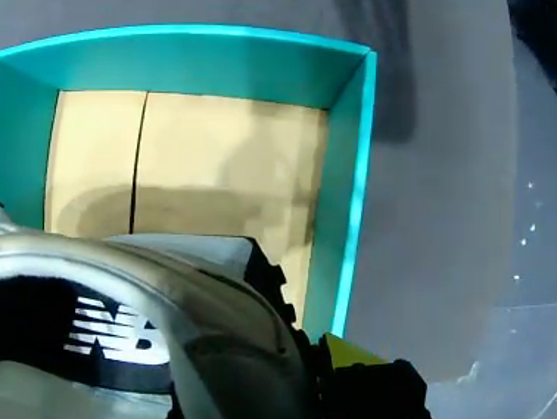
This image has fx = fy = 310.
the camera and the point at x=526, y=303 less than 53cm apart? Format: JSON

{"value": false}

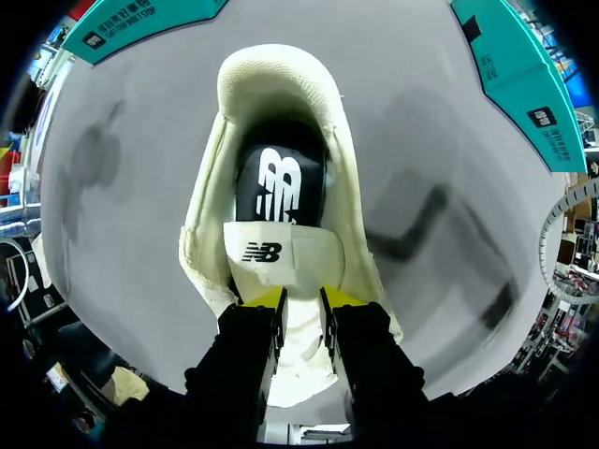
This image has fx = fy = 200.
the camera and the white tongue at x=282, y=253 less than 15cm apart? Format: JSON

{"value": true}

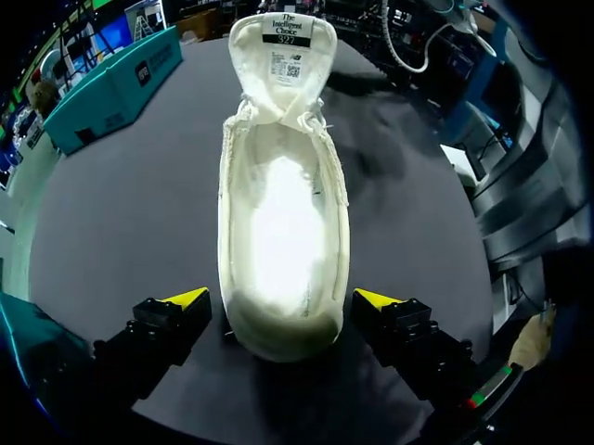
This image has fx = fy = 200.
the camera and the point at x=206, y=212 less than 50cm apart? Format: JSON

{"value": true}

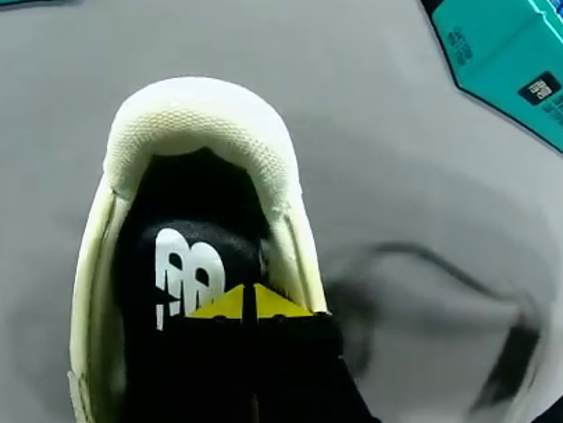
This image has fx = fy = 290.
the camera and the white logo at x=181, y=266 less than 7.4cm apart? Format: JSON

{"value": false}

